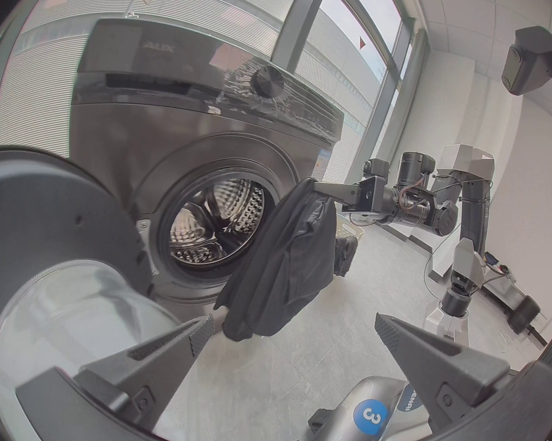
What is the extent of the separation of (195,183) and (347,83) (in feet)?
5.335

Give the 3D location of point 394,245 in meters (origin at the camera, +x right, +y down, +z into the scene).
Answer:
(1.489, 0.301, 1.890)

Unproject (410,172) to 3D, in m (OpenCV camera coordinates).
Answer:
(0.214, -0.081, 0.228)

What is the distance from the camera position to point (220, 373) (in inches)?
18.19

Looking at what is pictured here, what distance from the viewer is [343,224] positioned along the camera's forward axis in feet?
3.731

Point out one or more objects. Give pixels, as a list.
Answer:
- garment (285,267)

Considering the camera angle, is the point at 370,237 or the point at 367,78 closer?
the point at 367,78

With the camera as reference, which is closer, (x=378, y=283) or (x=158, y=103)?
(x=158, y=103)

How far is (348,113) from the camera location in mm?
1431

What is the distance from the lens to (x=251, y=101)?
268 millimetres

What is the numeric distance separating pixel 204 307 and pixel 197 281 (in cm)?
11.4

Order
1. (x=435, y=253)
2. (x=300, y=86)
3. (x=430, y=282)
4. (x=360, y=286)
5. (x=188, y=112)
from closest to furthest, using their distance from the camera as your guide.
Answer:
(x=188, y=112) < (x=300, y=86) < (x=360, y=286) < (x=430, y=282) < (x=435, y=253)

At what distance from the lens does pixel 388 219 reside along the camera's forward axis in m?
0.246

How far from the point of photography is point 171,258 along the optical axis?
332 millimetres

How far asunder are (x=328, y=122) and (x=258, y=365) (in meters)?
0.831

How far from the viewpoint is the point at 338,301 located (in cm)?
90.3

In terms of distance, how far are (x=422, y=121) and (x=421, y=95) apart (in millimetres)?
379

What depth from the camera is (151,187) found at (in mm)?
248
